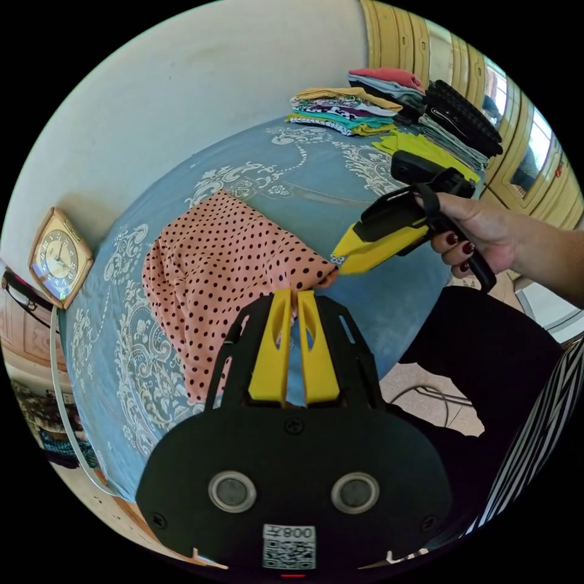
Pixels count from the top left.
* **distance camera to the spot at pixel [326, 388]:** 0.063 m
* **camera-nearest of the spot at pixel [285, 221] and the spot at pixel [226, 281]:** the spot at pixel [226, 281]
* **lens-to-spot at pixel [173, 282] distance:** 0.256 m
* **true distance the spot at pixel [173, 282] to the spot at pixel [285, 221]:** 0.233 m
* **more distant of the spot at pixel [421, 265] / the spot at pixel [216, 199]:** the spot at pixel [216, 199]
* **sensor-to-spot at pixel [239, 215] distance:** 0.293 m
